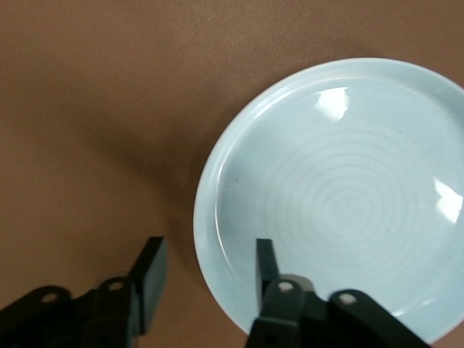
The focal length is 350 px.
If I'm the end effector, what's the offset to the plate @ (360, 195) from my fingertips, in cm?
8.7 centimetres to the right, 1.6 centimetres up and 5.0 centimetres forward.
